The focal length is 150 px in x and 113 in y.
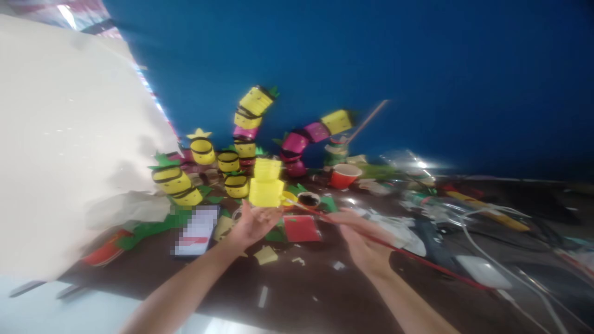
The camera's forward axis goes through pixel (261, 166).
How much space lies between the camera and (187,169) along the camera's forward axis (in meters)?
0.476

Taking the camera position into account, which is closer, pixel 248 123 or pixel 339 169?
pixel 248 123

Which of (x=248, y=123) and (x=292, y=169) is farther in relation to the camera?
(x=292, y=169)

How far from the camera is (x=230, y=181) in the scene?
421 millimetres

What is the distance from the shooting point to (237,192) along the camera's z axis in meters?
0.412

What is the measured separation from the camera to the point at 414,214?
371 mm

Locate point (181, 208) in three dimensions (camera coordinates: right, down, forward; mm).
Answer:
(-221, 154, 410)

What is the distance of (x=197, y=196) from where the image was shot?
0.414m

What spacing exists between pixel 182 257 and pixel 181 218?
4.93 inches

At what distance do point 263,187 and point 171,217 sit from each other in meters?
0.286

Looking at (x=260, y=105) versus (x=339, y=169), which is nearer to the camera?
(x=260, y=105)

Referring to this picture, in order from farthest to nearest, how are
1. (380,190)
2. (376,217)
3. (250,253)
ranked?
(380,190) > (376,217) > (250,253)

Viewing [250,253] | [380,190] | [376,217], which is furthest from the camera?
[380,190]

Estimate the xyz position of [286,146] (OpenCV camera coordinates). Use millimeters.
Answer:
(72, -74, 417)

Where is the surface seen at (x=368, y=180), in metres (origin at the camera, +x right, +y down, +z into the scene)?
(0.354, 0.060, 0.488)

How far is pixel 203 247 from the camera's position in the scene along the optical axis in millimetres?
322

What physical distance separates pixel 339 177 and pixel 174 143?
54.1cm

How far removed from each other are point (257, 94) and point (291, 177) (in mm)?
342

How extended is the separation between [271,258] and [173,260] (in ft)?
0.680

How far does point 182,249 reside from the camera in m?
0.318

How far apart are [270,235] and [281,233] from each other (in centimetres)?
2.6

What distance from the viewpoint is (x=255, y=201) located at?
280 mm

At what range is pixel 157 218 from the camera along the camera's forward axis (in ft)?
1.157
